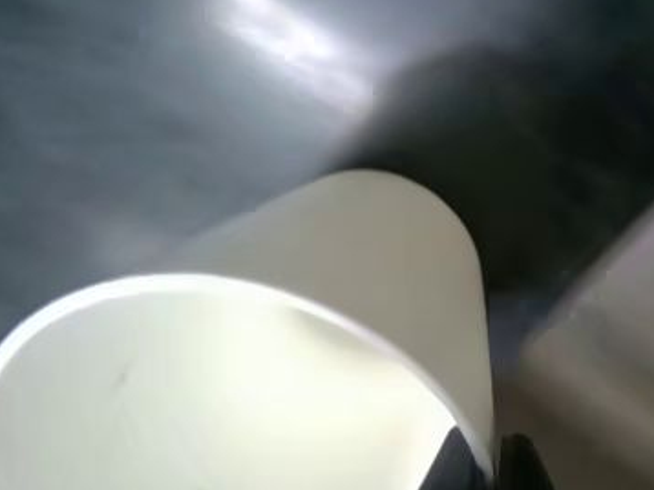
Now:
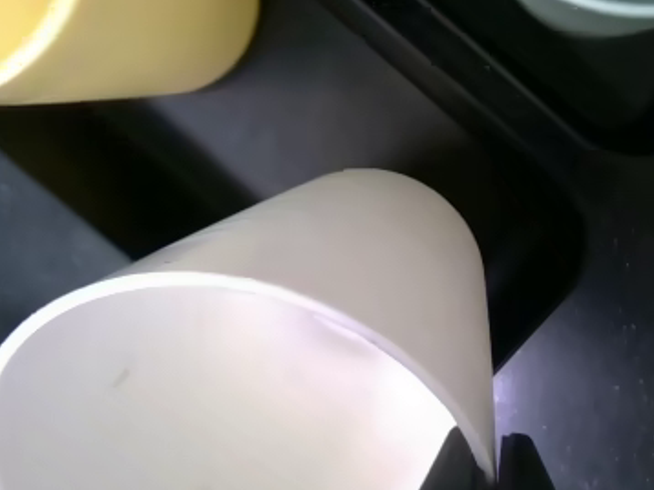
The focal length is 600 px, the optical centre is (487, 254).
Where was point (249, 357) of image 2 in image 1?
moved
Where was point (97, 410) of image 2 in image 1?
moved
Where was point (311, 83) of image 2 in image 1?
out of view
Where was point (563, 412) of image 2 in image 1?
out of view
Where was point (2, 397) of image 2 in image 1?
on the gripper
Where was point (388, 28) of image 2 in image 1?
out of view
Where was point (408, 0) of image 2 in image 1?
out of view
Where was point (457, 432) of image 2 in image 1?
on the gripper
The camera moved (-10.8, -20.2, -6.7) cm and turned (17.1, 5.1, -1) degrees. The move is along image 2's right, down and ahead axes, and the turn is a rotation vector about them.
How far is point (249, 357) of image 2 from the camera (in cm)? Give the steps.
Same point in image 1: it moved, so can't triangulate
Depth ≈ 12.9 cm
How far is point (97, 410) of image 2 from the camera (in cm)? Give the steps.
Same point in image 1: it moved, so can't triangulate
Depth ≈ 10.1 cm
